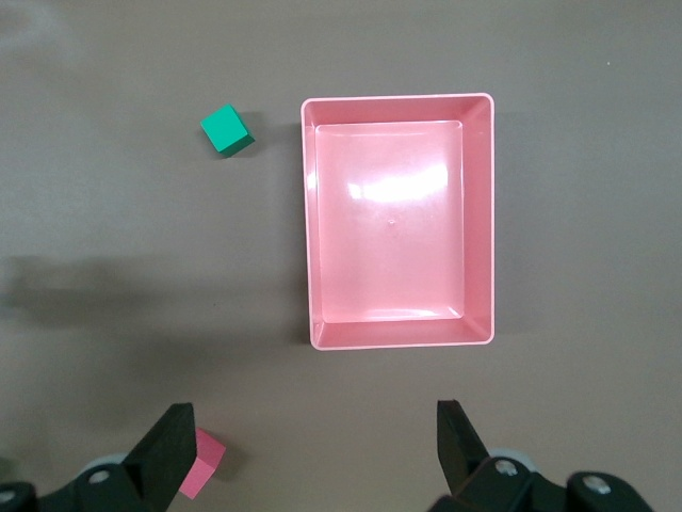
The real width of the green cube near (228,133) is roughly 52 mm.
